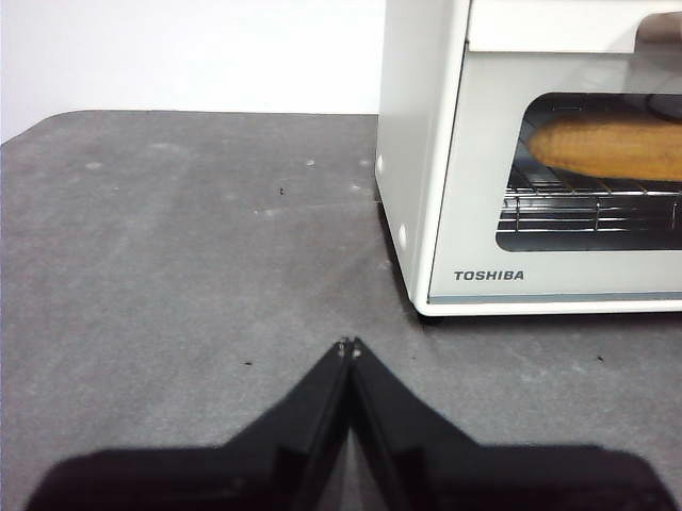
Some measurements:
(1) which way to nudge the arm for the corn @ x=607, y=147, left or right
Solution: right
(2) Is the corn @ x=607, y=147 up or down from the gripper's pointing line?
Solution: up
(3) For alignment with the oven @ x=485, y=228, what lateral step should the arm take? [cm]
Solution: right: 7.3 centimetres
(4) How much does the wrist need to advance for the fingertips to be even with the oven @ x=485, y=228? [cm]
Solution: approximately 14.7 centimetres
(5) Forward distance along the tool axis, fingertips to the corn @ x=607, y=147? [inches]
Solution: approximately 5.6 inches
